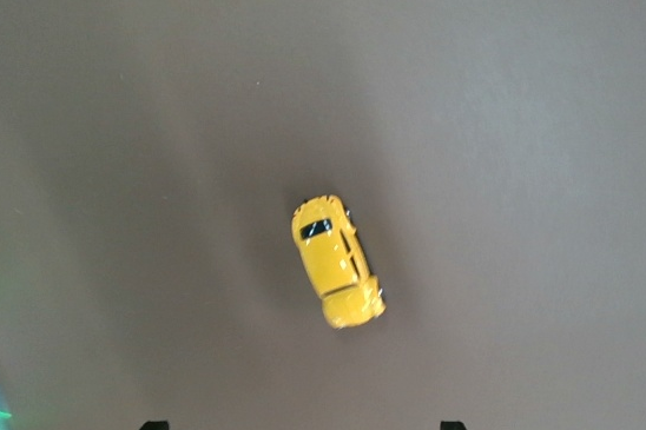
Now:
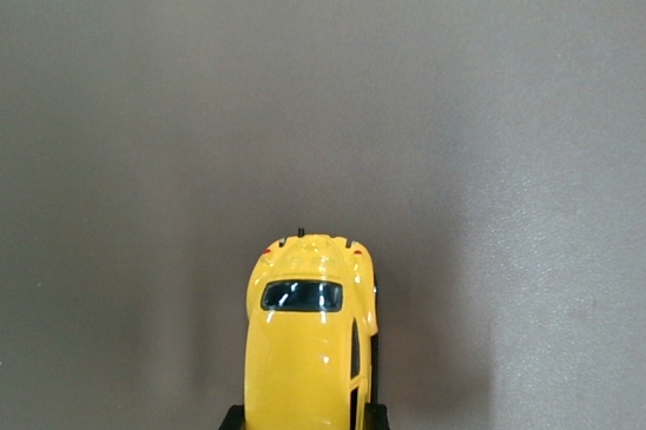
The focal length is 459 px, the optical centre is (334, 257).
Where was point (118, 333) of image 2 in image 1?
[173, 24]
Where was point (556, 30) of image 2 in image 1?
out of view
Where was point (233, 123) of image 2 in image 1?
out of view
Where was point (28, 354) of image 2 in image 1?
[132, 62]
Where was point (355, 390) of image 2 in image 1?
moved
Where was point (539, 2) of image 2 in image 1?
out of view
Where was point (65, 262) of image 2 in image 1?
[130, 0]
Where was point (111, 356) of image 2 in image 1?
[174, 38]
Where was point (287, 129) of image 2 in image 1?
out of view
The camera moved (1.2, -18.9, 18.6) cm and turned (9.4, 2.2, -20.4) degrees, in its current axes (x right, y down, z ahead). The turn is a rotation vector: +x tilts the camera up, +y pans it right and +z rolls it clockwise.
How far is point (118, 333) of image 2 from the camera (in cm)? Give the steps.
Same point in image 1: (173, 24)
Lens distortion: small
With the camera's turn undone = (173, 24) rotated by (-9.4, -2.2, 20.4) degrees = (239, 68)
Shift in y = 68 - 333 = -265 px
Pixels from centre = 68 - 257 = -189 px
Depth = (focal length * move down - pixels from centre * move ahead) / shift = (459 * (-18.9) - (-189) * 18.6) / (-265) = (-8675.1 - (-3515.4)) / (-265) = -5159.7 / (-265) = 19.5 cm
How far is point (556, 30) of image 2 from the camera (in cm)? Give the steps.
Same point in image 1: out of view, so can't triangulate
Depth by eye ≈ 15.5 cm
